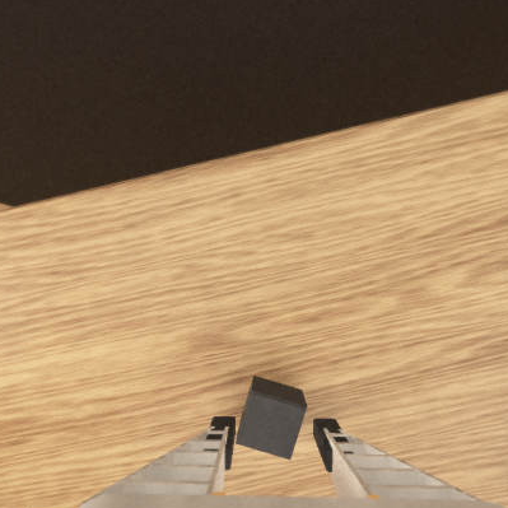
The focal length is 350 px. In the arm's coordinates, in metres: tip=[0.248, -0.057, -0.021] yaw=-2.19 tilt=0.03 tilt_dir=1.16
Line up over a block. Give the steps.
Block: pixel (271, 418)
Going straight down, the gripper lands at: (273, 405)
Gap right in the picture ≈ -0.001 m
Gap up in the picture ≈ -0.007 m
Picture right, in the arm's axes = (cos(yaw), sin(yaw)) = (cos(-2.19), sin(-2.19)) = (-0.580, -0.814)
Picture up, in the arm's axes = (-sin(yaw), cos(yaw)) = (0.814, -0.580)
Move = gap right × picture right + gap up × picture up = -0.001 × (-0.580, -0.814) + (-0.007) × (0.814, -0.580) = (-0.005, 0.005) m
New position = tip + move = (0.248, -0.057) + (-0.005, 0.005) = (0.243, -0.052) m
Length of the move = √((-0.005)² + 0.005²) = 0.007 m
Lined up already (within 0.02 m)? 0.007 < 0.02, so yes
